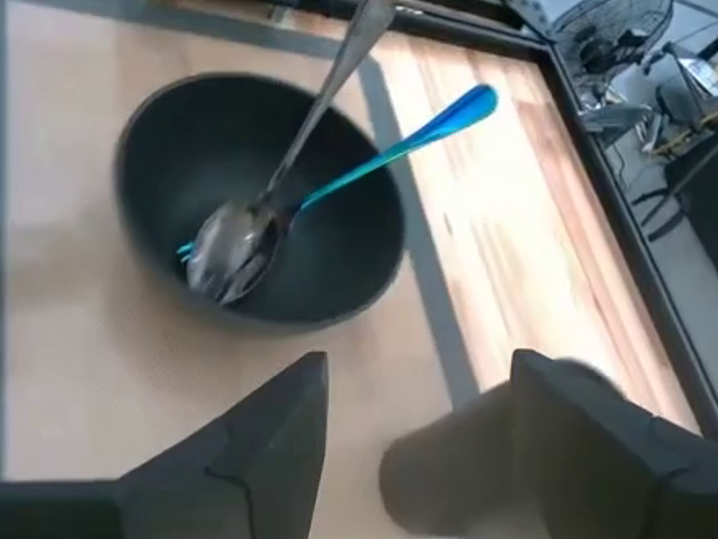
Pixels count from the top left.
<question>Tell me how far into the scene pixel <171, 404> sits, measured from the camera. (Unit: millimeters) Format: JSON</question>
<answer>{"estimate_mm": 273}</answer>
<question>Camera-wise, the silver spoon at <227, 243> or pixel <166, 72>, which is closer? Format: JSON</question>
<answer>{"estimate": "silver spoon at <227, 243>"}</answer>
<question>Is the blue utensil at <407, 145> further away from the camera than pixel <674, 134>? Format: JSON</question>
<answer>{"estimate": false}</answer>
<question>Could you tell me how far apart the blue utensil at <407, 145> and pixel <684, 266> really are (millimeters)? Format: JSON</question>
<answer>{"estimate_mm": 2250}</answer>
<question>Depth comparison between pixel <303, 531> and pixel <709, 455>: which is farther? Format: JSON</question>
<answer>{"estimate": "pixel <303, 531>"}</answer>
